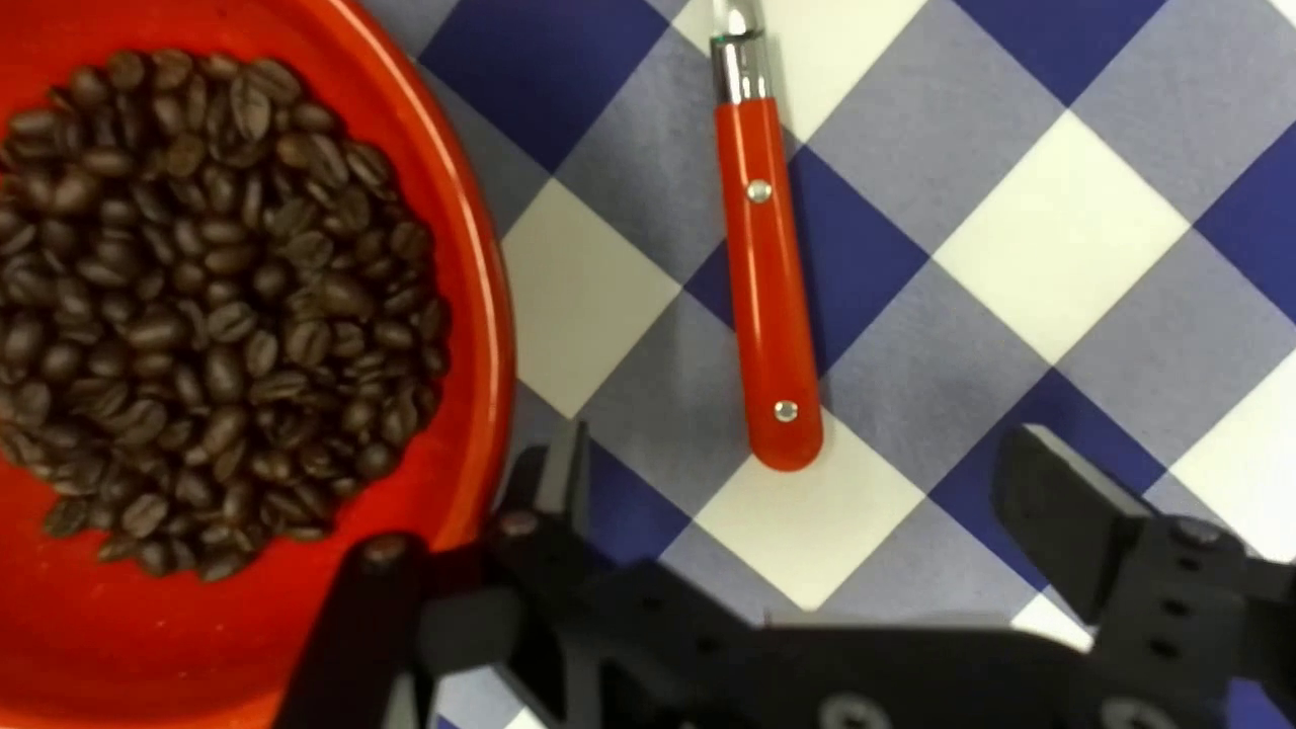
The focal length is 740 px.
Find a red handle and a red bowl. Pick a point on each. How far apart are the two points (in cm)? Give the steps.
Red handle: at (772, 320), depth ~ 16.7 cm
Red bowl: at (137, 651), depth ~ 16.4 cm
Difference in the image plane ~ 15.8 cm
Depth difference = 16.7 - 16.4 = 0.3 cm
Distance = sqrt(difference in the image plane**2 + depth difference**2) = sqrt(15.8**2 + 0.3**2) = 15.8 cm
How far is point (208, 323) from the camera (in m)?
0.16
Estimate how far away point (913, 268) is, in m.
0.18
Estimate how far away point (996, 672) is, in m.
0.09
